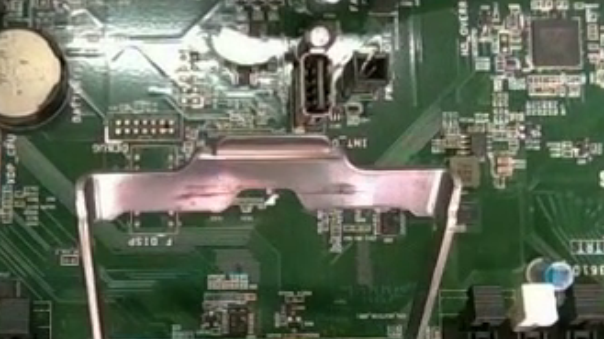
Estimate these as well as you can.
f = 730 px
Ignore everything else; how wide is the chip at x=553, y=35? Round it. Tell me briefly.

The estimated width of the chip at x=553, y=35 is 1 cm.

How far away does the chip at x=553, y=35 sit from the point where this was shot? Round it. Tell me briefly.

The distance from the camera to the chip at x=553, y=35 is 17 cm.

